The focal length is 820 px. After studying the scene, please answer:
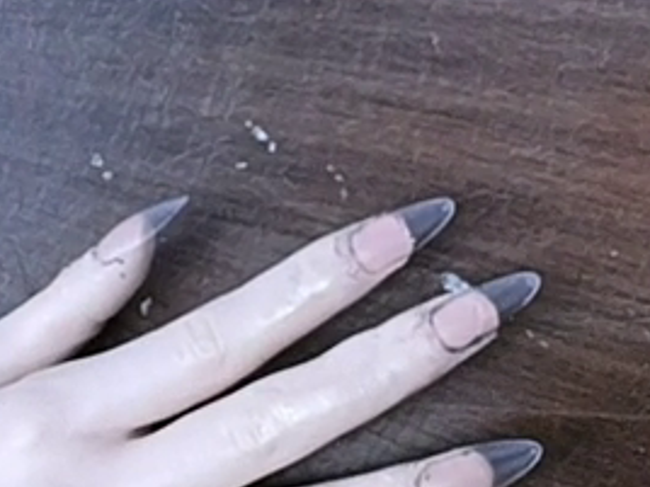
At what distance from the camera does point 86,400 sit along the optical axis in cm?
16.4

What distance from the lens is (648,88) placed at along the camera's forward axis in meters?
0.161

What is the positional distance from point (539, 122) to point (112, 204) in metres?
0.109

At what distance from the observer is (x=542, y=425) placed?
155mm

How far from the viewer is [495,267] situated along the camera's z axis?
166 mm

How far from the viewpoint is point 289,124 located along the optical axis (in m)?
0.193

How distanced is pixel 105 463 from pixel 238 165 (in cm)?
7.7

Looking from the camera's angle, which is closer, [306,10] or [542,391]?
[542,391]

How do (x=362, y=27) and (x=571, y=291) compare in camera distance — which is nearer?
(x=571, y=291)

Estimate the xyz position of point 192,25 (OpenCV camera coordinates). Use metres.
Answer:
(-0.035, -0.058, 0.213)

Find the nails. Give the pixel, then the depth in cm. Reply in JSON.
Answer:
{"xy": [466, 313], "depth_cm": 14.6}

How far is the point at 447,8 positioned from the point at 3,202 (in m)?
0.135

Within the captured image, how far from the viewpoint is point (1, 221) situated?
224 millimetres

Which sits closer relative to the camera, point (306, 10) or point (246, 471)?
point (246, 471)

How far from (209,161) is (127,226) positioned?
31 mm

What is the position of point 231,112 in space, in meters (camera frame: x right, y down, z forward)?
(-0.023, -0.032, 0.201)

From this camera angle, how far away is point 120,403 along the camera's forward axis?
0.163m

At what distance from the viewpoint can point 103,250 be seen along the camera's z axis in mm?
180
